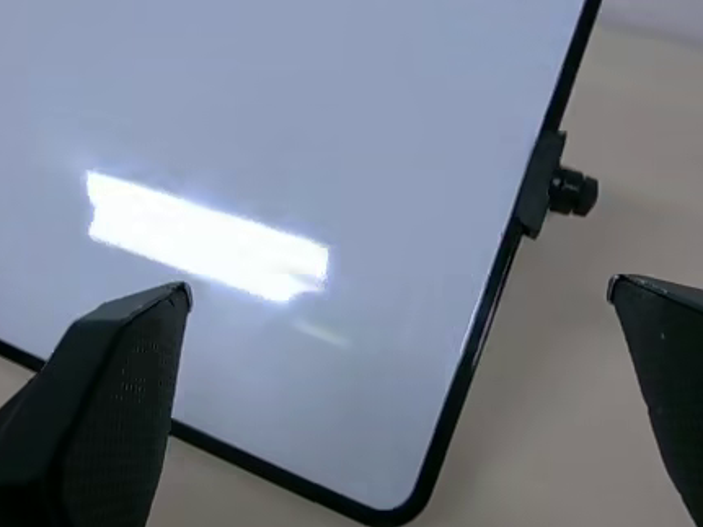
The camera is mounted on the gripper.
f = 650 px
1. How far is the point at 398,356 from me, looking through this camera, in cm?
18.4 cm.
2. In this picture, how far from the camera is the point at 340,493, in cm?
17.7 cm.
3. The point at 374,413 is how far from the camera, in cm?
18.1 cm.
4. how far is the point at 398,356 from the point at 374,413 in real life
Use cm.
1.7 cm.
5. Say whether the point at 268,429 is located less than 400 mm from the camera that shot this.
Yes.
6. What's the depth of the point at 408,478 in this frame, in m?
0.176 m.
